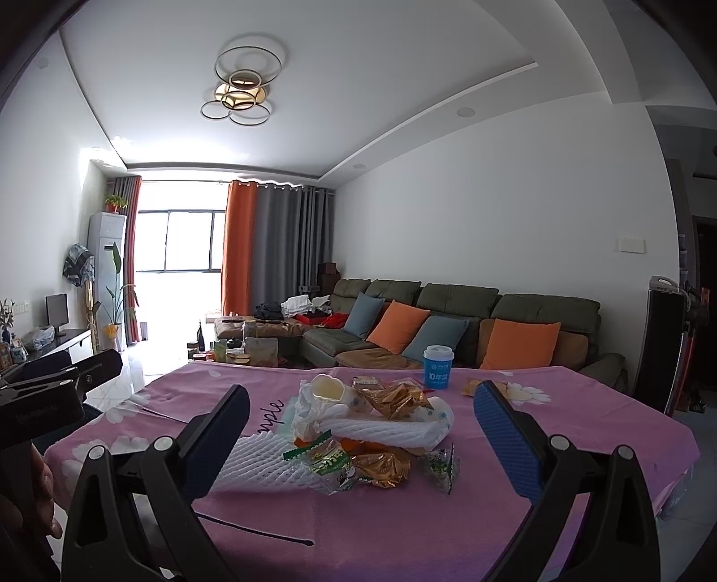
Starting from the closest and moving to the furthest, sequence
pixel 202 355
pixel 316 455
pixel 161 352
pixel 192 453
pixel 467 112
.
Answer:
1. pixel 192 453
2. pixel 316 455
3. pixel 202 355
4. pixel 467 112
5. pixel 161 352

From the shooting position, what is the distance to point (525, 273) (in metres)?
1.639

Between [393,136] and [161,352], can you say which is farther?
[161,352]

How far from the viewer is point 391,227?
298.5 centimetres

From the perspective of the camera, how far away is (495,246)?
1.851 metres

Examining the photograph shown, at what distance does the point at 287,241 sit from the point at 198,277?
5.163 ft

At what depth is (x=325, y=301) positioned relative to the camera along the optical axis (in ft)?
11.236

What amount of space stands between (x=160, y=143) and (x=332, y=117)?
1958 mm

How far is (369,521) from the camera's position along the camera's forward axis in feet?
0.612

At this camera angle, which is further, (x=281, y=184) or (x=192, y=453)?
(x=281, y=184)

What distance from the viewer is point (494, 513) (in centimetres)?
18.0

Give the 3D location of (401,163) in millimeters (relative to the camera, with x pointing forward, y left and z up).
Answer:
(2813, -462, 1693)

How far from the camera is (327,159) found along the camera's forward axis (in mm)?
3167

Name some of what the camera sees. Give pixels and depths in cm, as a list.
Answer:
- cream plastic cup (330, 387): 34.7 cm
- green sofa (462, 314): 183.1 cm
- pink flowered tablecloth (448, 515): 18.8 cm

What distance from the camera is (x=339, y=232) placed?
13.330 ft

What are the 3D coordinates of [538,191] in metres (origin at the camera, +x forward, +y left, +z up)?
(1.495, -1.237, 0.833)

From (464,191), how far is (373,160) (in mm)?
1441

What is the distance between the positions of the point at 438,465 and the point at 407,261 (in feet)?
8.561
